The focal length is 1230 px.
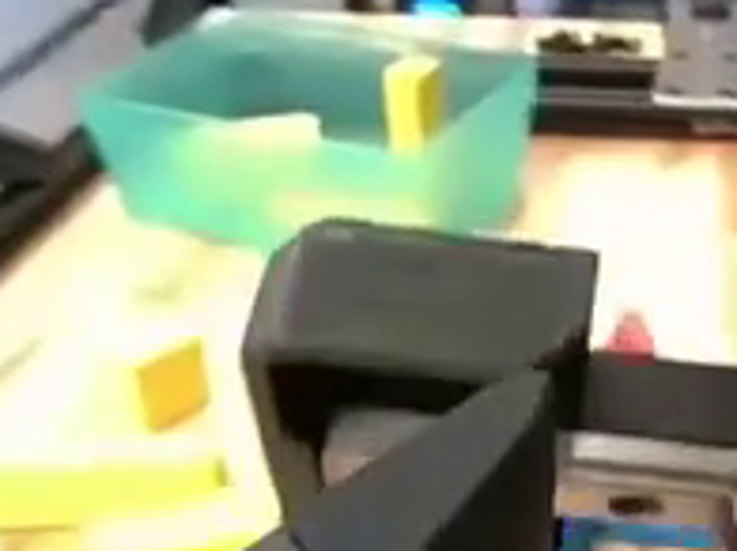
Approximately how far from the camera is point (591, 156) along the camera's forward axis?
0.647 m

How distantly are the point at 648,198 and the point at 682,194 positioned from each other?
17 mm

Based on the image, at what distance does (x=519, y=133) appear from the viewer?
595 mm

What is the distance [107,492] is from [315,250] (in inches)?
12.62

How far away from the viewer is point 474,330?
0.397ft

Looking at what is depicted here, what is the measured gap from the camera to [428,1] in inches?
86.61

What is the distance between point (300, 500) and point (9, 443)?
0.369 metres

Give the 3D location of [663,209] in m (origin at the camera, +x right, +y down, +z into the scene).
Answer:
(0.144, -0.032, 0.588)

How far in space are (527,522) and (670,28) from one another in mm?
670

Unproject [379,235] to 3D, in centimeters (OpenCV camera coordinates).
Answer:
(0.2, -0.4, 12.9)

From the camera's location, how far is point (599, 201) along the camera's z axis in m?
0.604

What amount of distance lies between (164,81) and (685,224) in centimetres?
27.1

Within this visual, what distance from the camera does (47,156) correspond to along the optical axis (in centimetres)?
64.2

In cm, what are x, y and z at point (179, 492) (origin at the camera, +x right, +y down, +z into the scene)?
(-5.7, 6.9, 42.8)

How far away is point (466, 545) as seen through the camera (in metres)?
0.079

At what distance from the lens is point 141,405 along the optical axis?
0.476 meters

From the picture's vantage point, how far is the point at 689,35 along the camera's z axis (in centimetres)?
70.4
